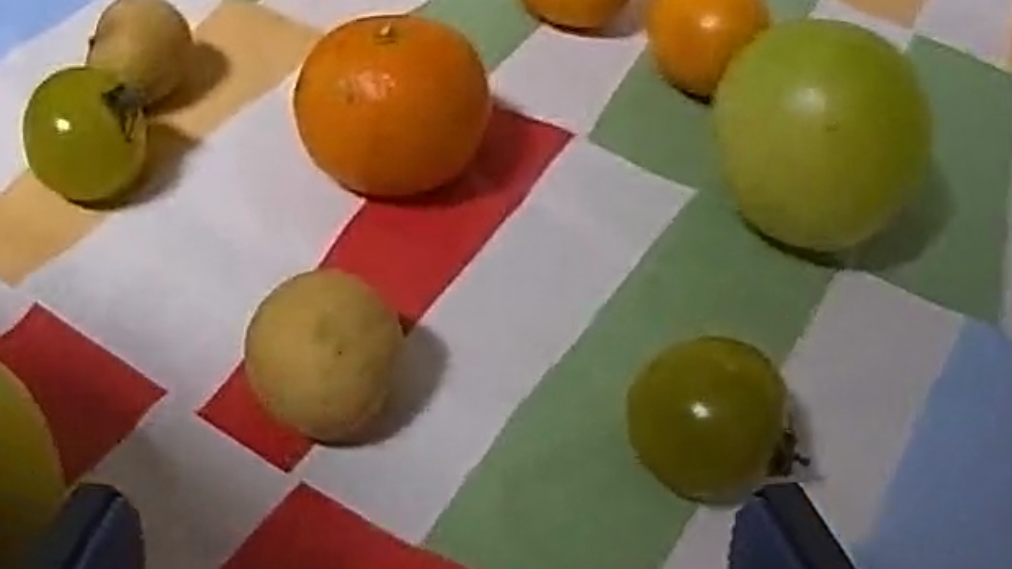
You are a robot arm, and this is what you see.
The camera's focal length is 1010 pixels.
> In the camera's image, would moving the biggest straight to the right head it toward the large green fruit near column 824, row 134?
yes
> Shifting the large green fruit near column 824, row 134 which way, right or left in the camera view, would widen the horizontal gap between it and the biggest?
right
